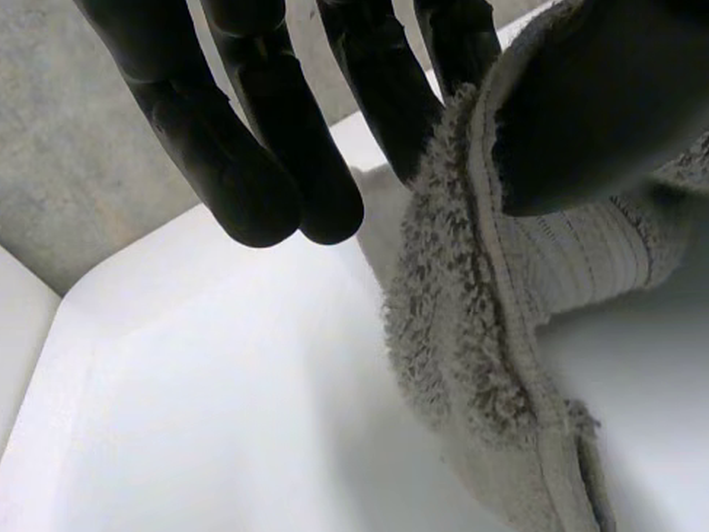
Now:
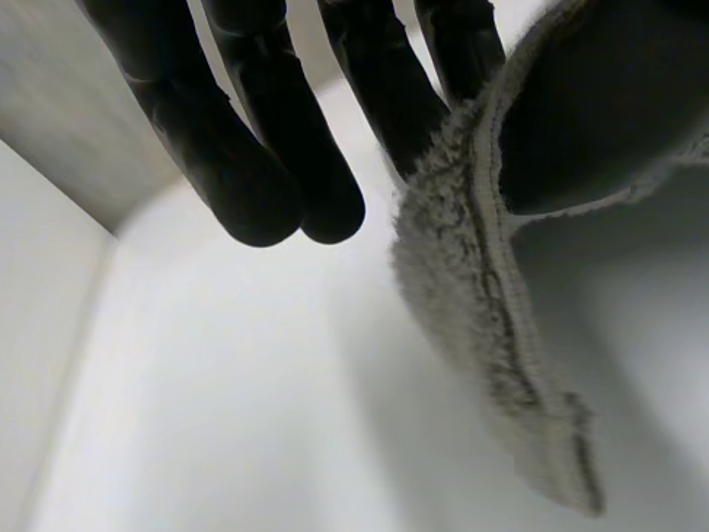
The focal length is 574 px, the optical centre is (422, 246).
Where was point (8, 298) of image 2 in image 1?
out of view
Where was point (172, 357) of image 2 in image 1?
[114, 442]
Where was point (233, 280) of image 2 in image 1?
[187, 355]
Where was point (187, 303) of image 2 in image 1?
[135, 379]
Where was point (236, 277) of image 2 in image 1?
[191, 352]
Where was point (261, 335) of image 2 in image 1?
[215, 421]
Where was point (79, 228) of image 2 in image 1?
[21, 289]
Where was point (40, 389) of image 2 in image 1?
out of view
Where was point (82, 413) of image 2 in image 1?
[5, 507]
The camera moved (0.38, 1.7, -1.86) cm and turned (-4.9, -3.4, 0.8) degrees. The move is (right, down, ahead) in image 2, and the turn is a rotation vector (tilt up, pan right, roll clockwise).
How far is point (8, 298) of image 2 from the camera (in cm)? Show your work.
Match in image 1: out of view, so can't triangulate
Estimated depth ≈ 43.2 cm
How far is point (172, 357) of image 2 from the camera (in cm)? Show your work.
Match in image 1: (114, 442)
Lens distortion: small
Without the rotation = (114, 442) rotated by (4.9, 3.4, -0.8) degrees = (166, 388)
Disparity in y = 388 - 357 = 31 px
Pixels from centre = 388 - 246 = 142 px
Depth = (focal length * move down - pixels from centre * move ahead) / disparity = (574 * 1.7 - 142 * (-1.86)) / 31 = (975.8 - (-264.12)) / 31 = 1239.92 / 31 = 40.0 cm
